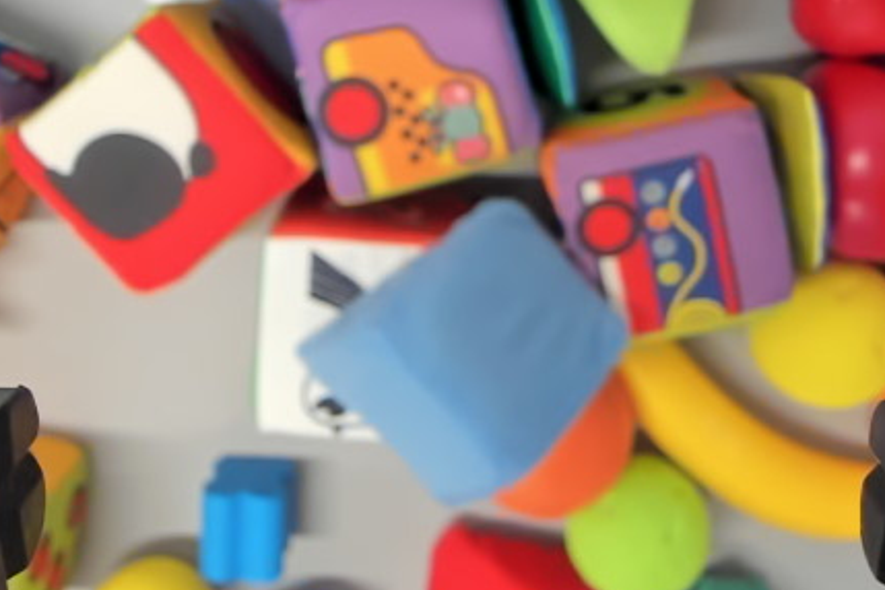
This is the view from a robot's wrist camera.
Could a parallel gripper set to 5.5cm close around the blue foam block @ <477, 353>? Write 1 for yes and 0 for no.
0
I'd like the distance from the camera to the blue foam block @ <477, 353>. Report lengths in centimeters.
34cm
